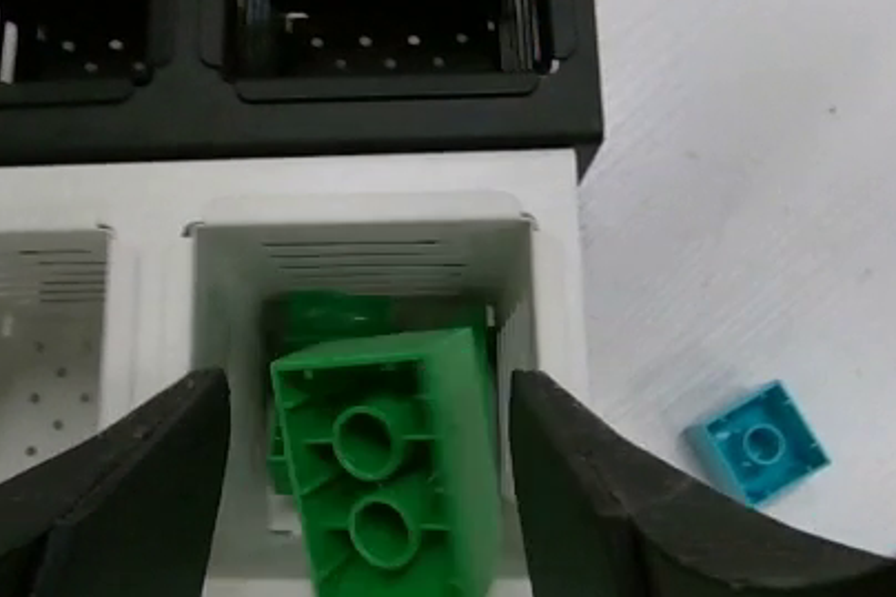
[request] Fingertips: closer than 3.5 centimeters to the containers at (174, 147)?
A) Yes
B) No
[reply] B) No
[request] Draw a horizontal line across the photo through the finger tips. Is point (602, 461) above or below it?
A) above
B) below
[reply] B) below
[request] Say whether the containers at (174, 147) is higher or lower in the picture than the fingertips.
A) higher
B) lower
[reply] A) higher
